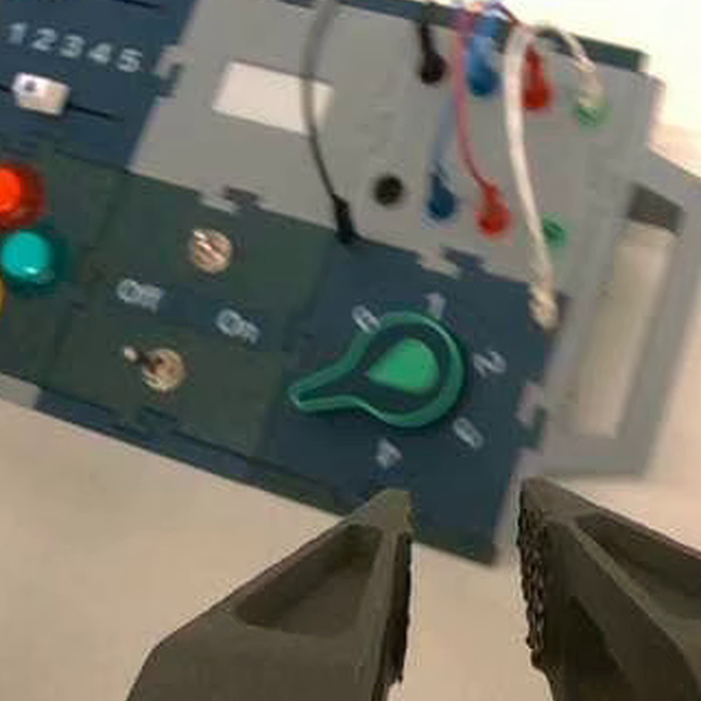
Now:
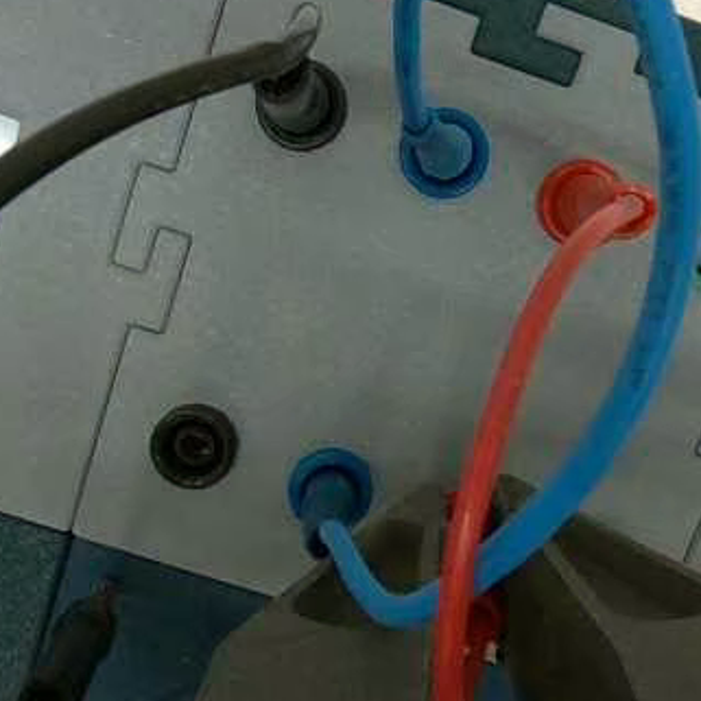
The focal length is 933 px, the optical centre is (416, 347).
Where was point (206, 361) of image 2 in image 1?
[394, 161]
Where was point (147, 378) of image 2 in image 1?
[371, 169]
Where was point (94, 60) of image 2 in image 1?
[361, 63]
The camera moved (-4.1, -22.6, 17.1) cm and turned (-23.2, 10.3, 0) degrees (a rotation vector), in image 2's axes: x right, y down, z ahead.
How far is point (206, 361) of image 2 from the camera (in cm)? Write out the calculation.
Match in image 1: (394, 161)
Lens distortion: small
With the camera's turn undone = (394, 161) rotated by (23.2, -10.3, 0) degrees = (200, -305)
Shift in y = -305 − 361 = -666 px
Pixels from centre = -305 − 347 = -652 px
Depth = (focal length × move down − pixels from centre × move ahead) ÷ shift = (933 × (-22.6) − (-652) × 17.1) ÷ (-666) = (-21085.8 − (-11149.2)) ÷ (-666) = -9936.6 ÷ (-666) = 14.9 cm
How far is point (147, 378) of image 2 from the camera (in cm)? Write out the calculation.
Match in image 1: (371, 169)
Lens distortion: small
With the camera's turn undone = (371, 169) rotated by (23.2, -10.3, 0) degrees = (172, -296)
Shift in y = -296 − 378 = -674 px
Pixels from centre = -296 − 347 = -643 px
Depth = (focal length × move down − pixels from centre × move ahead) ÷ shift = (933 × (-22.6) − (-643) × 17.1) ÷ (-674) = (-21085.8 − (-10995.3)) ÷ (-674) = -10090.5 ÷ (-674) = 15.0 cm
